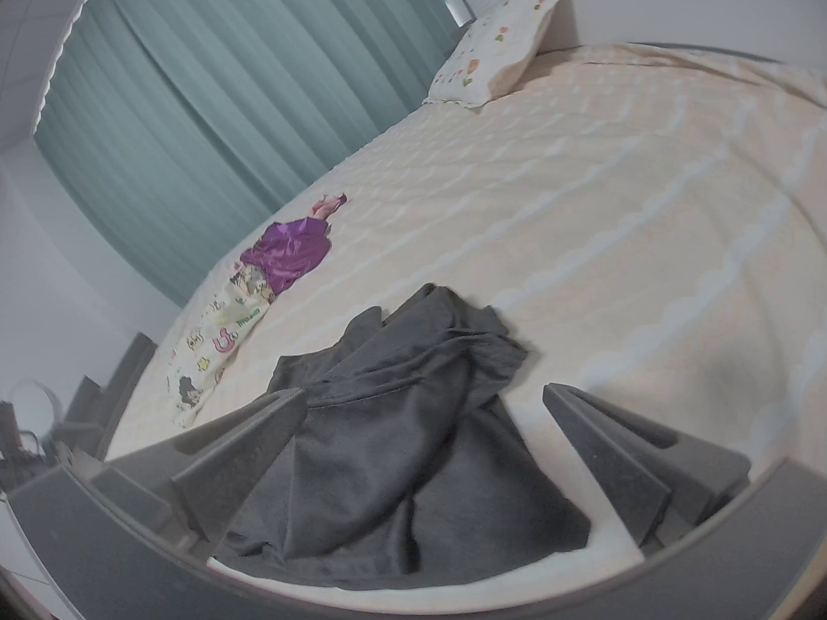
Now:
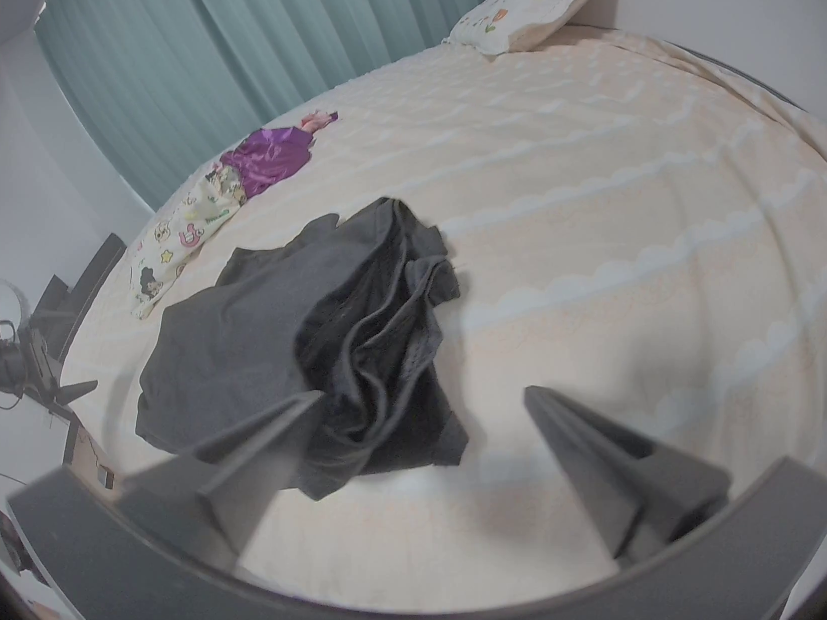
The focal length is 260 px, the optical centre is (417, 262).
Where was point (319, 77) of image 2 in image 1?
[316, 159]
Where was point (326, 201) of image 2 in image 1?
[361, 291]
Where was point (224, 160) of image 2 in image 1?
[245, 259]
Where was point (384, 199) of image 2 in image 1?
[429, 288]
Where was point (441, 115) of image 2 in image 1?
[451, 180]
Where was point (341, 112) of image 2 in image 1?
[348, 193]
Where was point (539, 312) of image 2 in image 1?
[622, 375]
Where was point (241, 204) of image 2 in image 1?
[270, 301]
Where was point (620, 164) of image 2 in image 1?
[646, 192]
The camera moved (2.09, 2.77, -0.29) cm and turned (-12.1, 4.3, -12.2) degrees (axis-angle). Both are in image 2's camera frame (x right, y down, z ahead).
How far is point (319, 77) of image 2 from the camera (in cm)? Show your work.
In image 1: (316, 159)
Lens distortion: too large to triangulate
Estimated depth ≈ 127.4 cm
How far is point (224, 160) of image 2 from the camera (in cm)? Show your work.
In image 1: (245, 259)
Lens distortion: too large to triangulate
Estimated depth ≈ 46.2 cm
